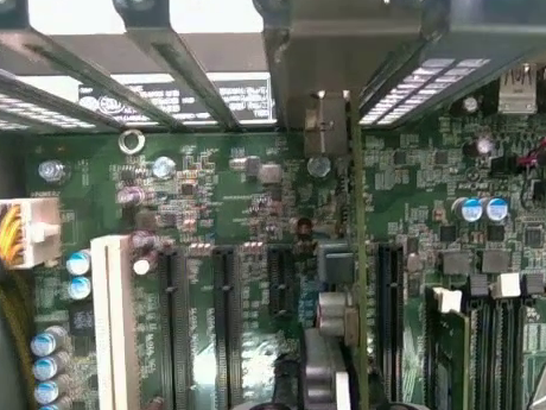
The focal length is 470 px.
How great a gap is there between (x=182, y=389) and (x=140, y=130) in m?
0.10

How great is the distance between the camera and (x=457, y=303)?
6.15 inches

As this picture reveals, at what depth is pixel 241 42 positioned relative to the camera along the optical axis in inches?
3.08

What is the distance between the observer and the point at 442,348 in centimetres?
16.4

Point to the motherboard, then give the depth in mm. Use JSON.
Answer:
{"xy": [228, 210], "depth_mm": 178}

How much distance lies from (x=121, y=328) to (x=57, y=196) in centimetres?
5.5

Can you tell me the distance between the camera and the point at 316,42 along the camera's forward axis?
0.08m

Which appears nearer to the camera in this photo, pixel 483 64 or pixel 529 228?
pixel 483 64

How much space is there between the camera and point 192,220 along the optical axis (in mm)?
178

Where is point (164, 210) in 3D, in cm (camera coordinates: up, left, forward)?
(-0.2, 4.1, 17.8)

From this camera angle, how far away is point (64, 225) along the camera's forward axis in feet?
0.59

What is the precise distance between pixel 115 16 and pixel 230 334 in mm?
132

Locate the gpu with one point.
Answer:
(355, 295)

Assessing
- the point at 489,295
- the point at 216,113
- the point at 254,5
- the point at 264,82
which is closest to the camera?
the point at 254,5

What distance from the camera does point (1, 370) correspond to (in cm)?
17.0

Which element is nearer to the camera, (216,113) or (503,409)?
(216,113)

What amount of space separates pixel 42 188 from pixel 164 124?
5.5 cm

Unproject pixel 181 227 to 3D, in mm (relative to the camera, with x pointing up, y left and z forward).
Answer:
(-9, 34, 178)

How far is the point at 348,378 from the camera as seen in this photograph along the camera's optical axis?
0.377 feet
